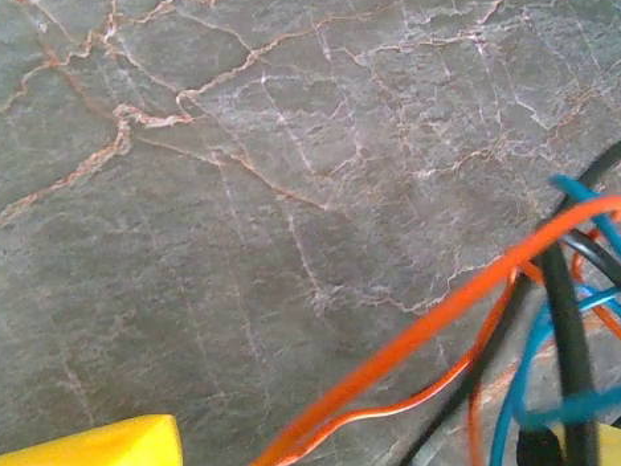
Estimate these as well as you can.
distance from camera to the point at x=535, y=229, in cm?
Estimated at 13.3 cm.
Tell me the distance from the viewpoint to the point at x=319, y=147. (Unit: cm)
That's 11.6 cm.
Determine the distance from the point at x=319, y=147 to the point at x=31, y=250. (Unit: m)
Close to 0.060 m.
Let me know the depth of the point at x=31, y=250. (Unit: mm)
Approximately 97 mm.
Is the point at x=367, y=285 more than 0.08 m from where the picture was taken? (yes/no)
yes
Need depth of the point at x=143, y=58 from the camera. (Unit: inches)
Roughly 4.1 in.
